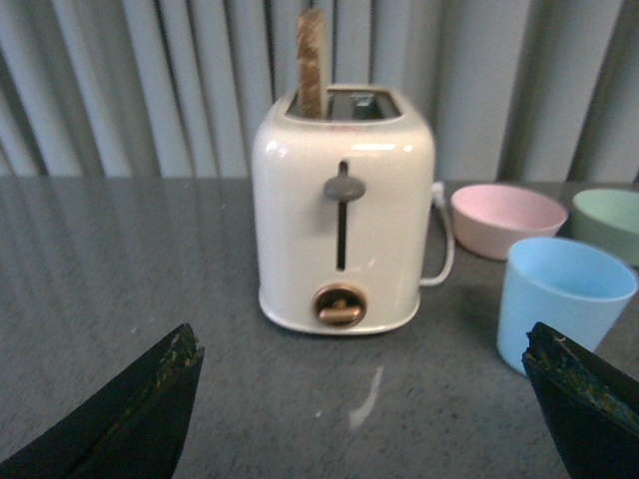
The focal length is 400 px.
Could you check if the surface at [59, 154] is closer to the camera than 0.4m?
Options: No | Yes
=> No
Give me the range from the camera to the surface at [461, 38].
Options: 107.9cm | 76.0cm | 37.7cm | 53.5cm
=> 53.5cm
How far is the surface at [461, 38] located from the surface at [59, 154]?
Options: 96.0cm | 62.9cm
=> 62.9cm
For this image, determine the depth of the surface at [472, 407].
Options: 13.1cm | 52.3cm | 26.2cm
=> 26.2cm
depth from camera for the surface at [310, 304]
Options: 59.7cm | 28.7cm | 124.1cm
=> 28.7cm
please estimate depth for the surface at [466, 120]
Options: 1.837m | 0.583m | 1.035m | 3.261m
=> 0.583m
